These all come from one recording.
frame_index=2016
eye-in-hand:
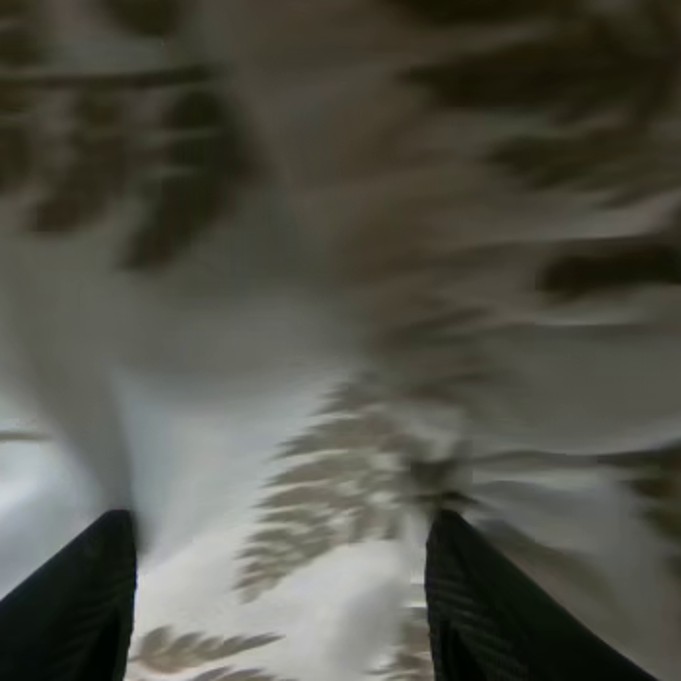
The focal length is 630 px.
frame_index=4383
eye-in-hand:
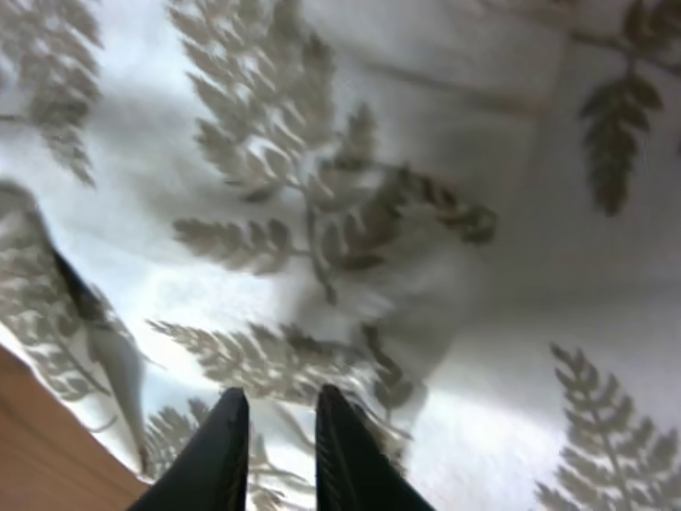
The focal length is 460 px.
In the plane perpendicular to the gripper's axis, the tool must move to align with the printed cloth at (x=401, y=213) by three centimetres to the right and three centimetres up.
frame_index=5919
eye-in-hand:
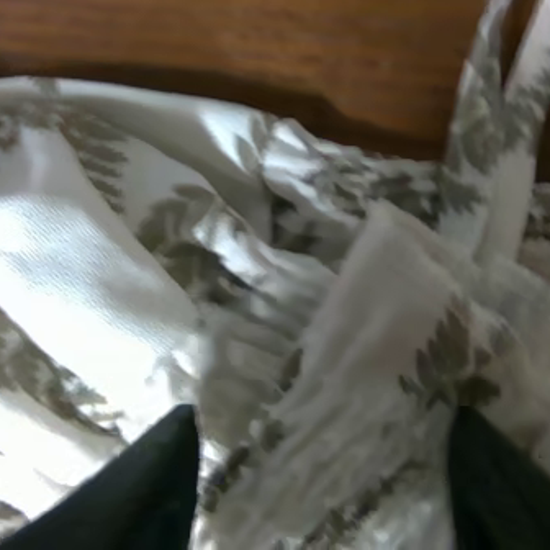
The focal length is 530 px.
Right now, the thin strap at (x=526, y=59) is ten centimetres from the gripper tips.
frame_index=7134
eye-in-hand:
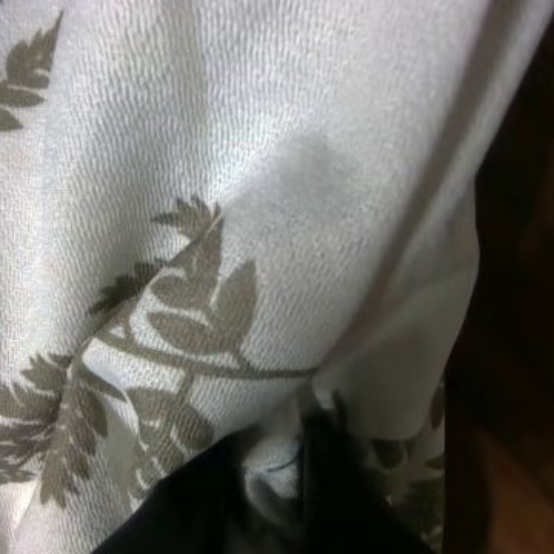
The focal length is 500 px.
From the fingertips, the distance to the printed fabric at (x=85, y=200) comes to six centimetres.
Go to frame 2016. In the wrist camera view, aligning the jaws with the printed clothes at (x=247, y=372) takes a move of zero centimetres to the left and three centimetres up.
